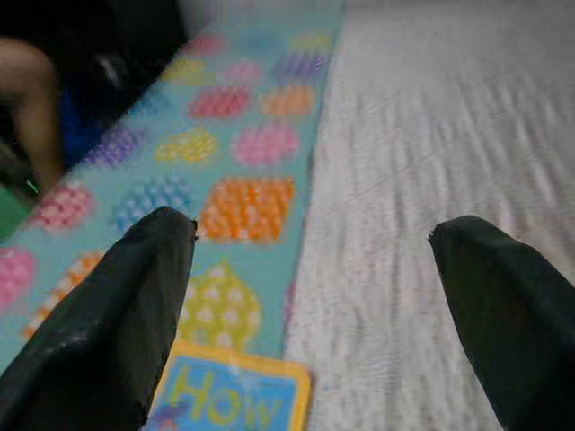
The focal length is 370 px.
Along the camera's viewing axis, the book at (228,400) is 13.3 inches out.
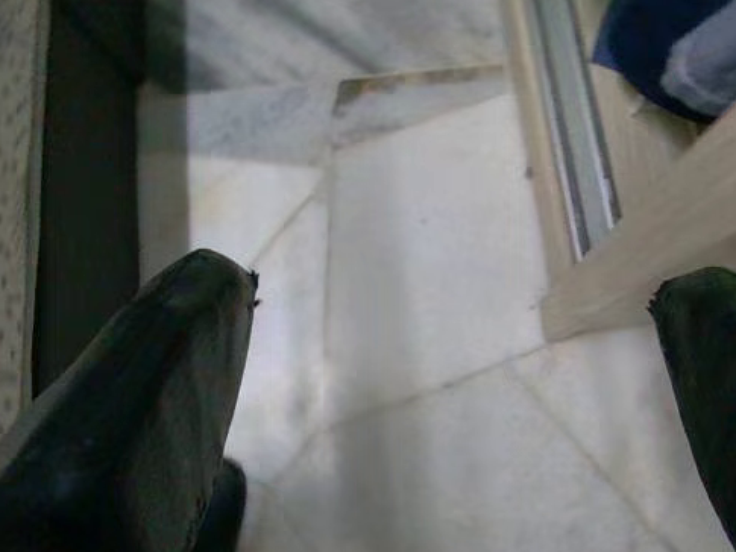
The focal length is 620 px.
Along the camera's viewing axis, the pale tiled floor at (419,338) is 26.8 inches out.
